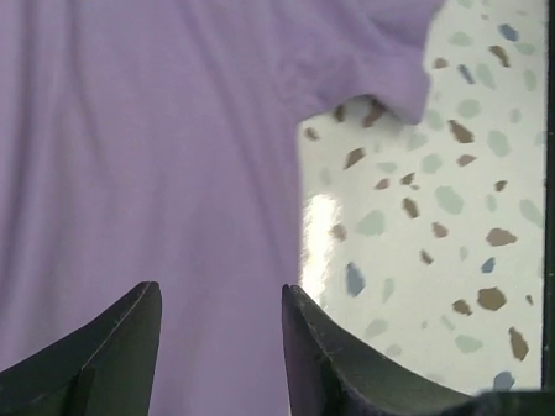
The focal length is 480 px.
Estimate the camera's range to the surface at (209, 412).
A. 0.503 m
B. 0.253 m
B.
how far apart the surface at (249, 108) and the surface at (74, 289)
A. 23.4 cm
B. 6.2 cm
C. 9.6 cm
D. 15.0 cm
D.
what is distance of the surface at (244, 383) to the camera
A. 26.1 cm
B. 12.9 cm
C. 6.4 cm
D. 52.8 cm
A.
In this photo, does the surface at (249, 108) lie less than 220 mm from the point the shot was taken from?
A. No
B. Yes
A.
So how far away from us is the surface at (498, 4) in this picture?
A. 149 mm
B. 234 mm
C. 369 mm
C.
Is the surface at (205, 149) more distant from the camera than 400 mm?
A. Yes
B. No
B.
